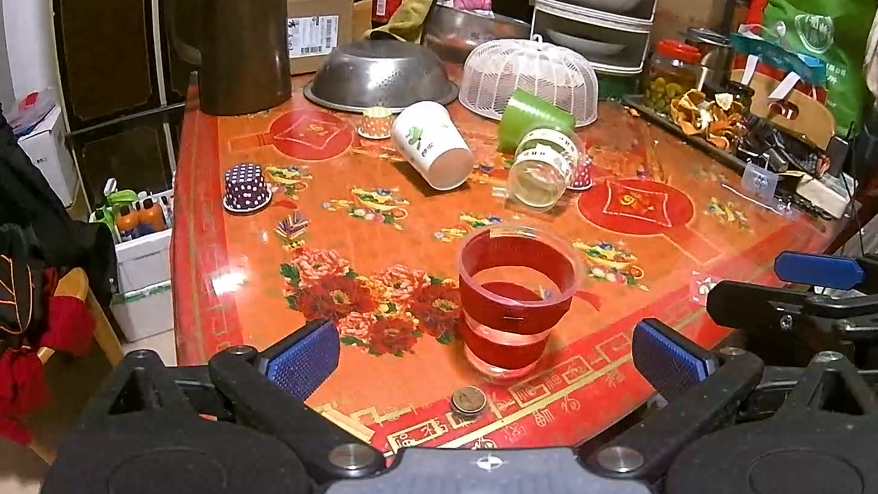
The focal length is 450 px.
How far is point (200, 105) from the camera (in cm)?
59.6
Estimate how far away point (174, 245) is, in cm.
34.4
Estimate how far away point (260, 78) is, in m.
0.599
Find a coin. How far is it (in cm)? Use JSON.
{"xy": [468, 400], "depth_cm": 26.3}
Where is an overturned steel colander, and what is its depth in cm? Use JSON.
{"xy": [382, 79], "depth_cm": 65.1}
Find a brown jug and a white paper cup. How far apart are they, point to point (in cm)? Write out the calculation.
Brown jug: at (233, 24), depth ≈ 53.6 cm
White paper cup: at (432, 146), depth ≈ 44.4 cm
Difference in the image plane ≈ 37.3 cm
Depth difference = 53.6 − 44.4 = 9.2 cm
Distance = √(difference in the image plane² + depth difference²) = √(37.3² + 9.2²) = 38.4 cm
